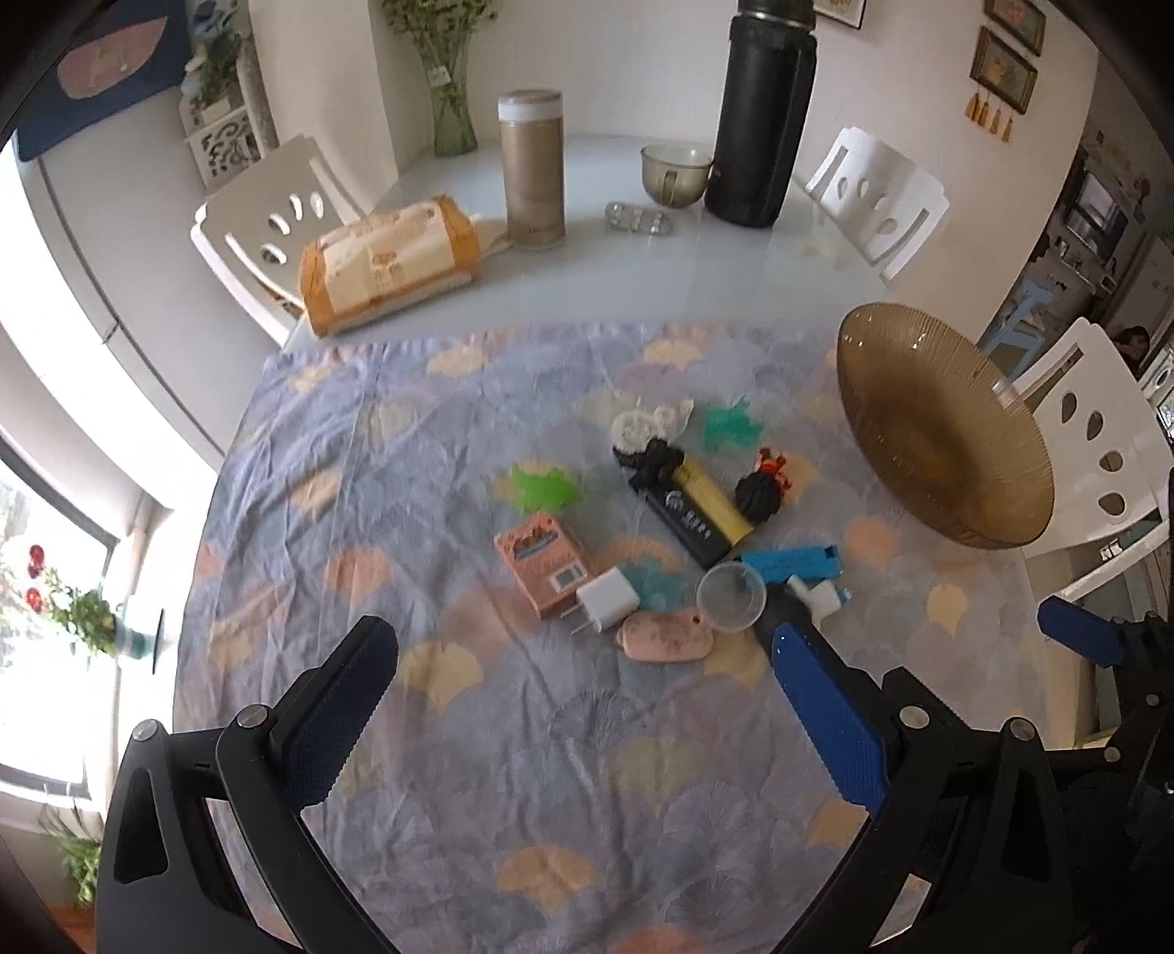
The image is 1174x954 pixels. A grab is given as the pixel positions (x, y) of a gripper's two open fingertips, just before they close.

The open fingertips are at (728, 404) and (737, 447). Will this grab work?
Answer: Yes

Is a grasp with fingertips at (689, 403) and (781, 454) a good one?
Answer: No

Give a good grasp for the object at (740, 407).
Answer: [[714, 394], [737, 464]]

